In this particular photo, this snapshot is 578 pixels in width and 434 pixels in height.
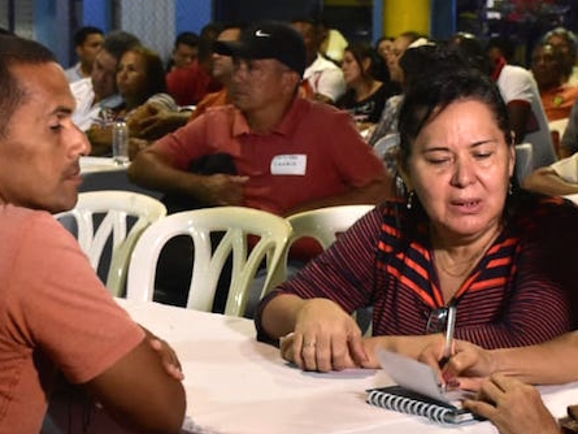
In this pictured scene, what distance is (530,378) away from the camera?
2.57 m

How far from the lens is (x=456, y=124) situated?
2823mm

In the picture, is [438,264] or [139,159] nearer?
[438,264]

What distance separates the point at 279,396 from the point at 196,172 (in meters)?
3.10

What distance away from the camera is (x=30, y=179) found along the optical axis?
2202mm

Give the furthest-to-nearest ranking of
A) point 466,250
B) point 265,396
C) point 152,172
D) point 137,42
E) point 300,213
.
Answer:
point 137,42 → point 152,172 → point 300,213 → point 466,250 → point 265,396

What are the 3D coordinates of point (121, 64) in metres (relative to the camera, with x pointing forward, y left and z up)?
(8.26, 0.93, 0.84)

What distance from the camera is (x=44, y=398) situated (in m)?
2.14

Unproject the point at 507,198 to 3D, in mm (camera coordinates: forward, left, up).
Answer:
(2917, -434, 38)

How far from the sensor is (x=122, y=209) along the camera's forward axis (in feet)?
14.6

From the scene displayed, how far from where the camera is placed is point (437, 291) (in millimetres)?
2914

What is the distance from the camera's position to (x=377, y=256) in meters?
3.00

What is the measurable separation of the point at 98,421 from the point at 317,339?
17.1 inches

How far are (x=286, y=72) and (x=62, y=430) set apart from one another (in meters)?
2.94

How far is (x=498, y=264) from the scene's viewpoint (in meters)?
2.88

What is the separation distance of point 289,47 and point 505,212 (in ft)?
8.29

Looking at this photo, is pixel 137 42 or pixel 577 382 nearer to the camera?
pixel 577 382

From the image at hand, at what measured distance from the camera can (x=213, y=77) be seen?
27.3ft

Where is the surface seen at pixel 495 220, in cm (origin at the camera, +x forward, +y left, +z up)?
(289, -41, -1)

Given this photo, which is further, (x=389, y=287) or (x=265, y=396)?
(x=389, y=287)

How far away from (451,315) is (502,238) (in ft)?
1.41

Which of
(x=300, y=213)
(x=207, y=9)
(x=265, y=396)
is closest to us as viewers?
(x=265, y=396)

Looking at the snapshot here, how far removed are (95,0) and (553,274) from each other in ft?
52.8
